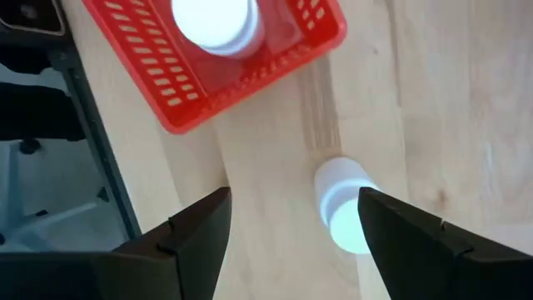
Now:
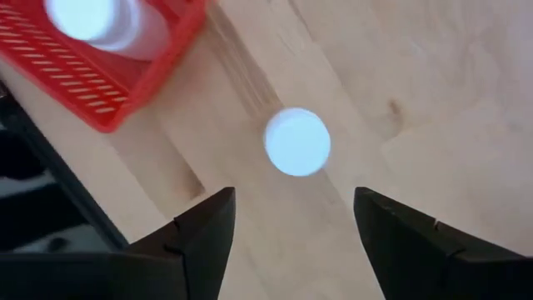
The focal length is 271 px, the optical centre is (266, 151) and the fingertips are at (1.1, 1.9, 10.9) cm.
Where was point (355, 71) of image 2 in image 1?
[423, 149]
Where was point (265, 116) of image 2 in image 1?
[321, 157]
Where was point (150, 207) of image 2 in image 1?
[174, 203]
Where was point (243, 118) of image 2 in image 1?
[300, 151]
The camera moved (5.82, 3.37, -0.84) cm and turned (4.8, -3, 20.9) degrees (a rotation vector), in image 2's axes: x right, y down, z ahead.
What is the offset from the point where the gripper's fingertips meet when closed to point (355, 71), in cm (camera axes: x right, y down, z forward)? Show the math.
Same point in image 1: (423, 149)
Lens distortion: small
With the camera's turn undone = (423, 149) rotated by (-4.8, 3, -20.9) degrees = (434, 112)
Disparity in x = 434 − 355 = 79 px
Pixels from centre = 434 − 266 = 168 px
Depth = (focal length × move right − pixels from centre × move ahead) / disparity = (271 × 5.82 − 168 × (-0.84)) / 79 = (1577.22 − (-141.12)) / 79 = 1718.34 / 79 = 21.8 cm
Right of the camera = (x − centre x) × depth / focal length = (355 − 266) × 21.8 / 271 = 7.2 cm
Down from the camera = (y − centre y) × depth / focal length = (71 − 151) × 21.8 / 271 = -6.4 cm
From the fingertips = (right, down, depth) − fingertips = (7.2, -6.4, 21.8) − (1.1, 1.9, 10.9) = (6.1, -8.3, 10.9) cm
Between the fingers? no
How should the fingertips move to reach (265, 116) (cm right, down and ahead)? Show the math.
Same point in image 1: (321, 157)
Lens distortion: small
With the camera's turn undone = (321, 157) rotated by (-4.8, 3, -20.9) degrees = (338, 157)
Disparity in x = 338 − 265 = 73 px
Pixels from centre = 338 − 266 = 72 px
Depth = (focal length × move right − pixels from centre × move ahead) / disparity = (271 × 5.82 − 72 × (-0.84)) / 73 = (1577.22 − (-60.48)) / 73 = 1637.7 / 73 = 22.4 cm
Right of the camera = (x − centre x) × depth / focal length = (265 − 266) × 22.4 / 271 = -0.1 cm
Down from the camera = (y − centre y) × depth / focal length = (116 − 151) × 22.4 / 271 = -2.9 cm
From the fingertips = (right, down, depth) − fingertips = (-0.1, -2.9, 22.4) − (1.1, 1.9, 10.9) = (-1.2, -4.8, 11.5) cm
Between the fingers? no
